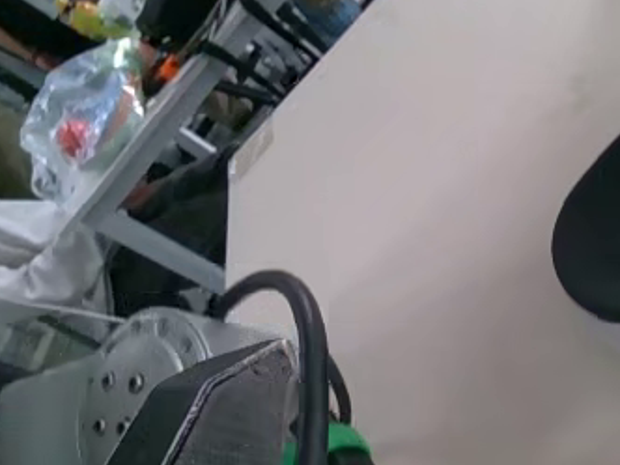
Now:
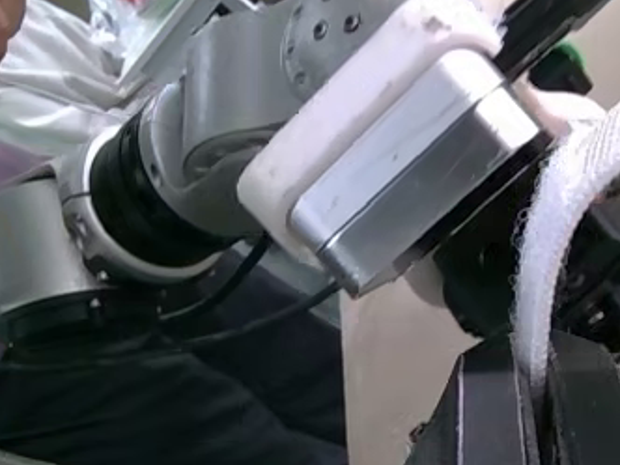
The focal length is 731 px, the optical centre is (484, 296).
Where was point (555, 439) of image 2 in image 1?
on the gripper
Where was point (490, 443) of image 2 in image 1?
on the gripper
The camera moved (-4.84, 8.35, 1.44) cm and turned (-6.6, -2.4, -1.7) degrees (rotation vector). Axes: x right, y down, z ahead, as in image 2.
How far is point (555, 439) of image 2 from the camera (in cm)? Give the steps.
Same point in image 1: it moves with the camera, so can't triangulate
Depth by eye ≈ 7.4 cm
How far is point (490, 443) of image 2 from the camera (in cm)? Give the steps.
Same point in image 1: it moves with the camera, so can't triangulate
Depth by eye ≈ 6.9 cm
